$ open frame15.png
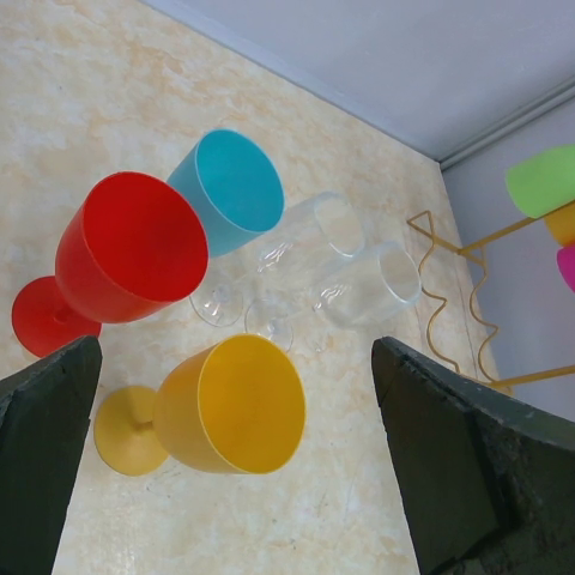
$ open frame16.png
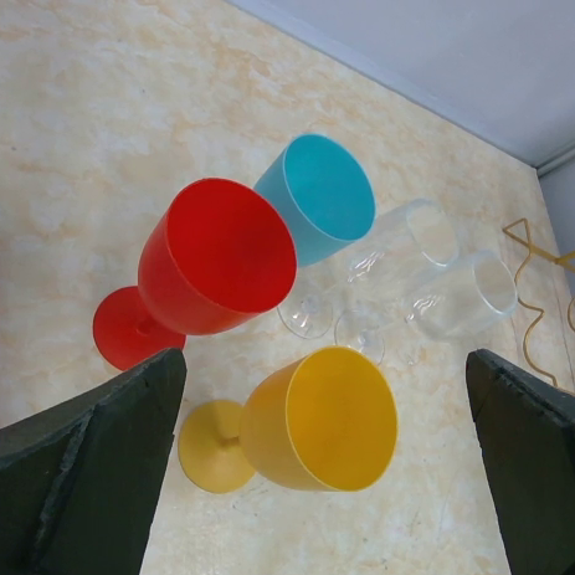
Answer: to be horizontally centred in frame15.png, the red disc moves right.
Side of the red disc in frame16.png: left.
